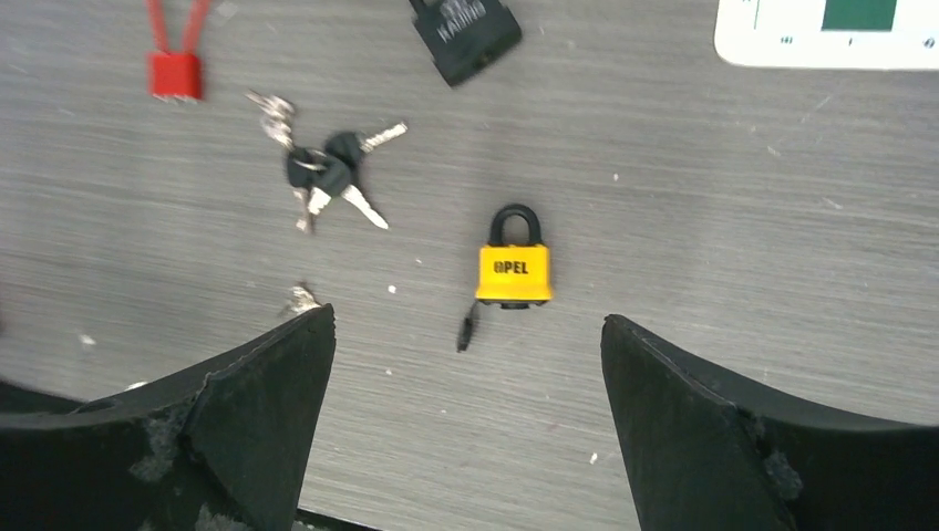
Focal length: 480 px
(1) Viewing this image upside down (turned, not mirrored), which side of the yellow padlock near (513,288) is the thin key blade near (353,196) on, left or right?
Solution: right
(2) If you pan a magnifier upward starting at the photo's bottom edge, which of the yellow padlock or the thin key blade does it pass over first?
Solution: the yellow padlock
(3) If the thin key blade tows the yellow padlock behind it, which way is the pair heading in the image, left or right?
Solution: left
